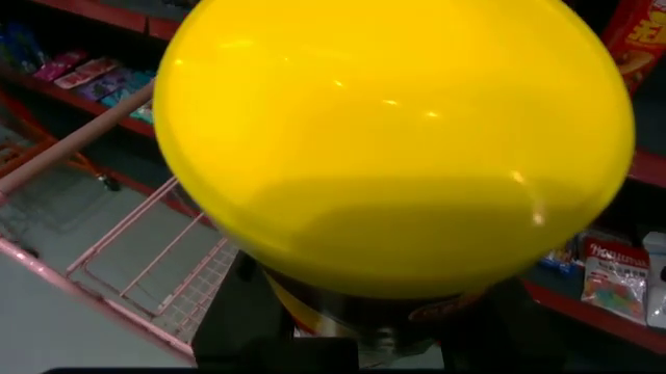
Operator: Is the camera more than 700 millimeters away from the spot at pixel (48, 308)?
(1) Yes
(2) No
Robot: (1) Yes
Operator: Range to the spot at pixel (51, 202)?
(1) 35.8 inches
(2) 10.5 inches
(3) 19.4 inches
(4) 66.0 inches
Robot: (4) 66.0 inches
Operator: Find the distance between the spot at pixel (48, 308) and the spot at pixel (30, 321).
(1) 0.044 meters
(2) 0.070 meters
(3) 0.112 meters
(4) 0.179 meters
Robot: (2) 0.070 meters
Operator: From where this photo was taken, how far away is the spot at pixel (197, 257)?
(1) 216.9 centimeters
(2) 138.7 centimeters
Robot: (2) 138.7 centimeters
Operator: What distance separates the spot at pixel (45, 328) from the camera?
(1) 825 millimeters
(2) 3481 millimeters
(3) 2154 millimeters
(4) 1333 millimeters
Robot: (4) 1333 millimeters
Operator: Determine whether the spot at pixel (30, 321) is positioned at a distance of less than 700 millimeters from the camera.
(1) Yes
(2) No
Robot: (2) No
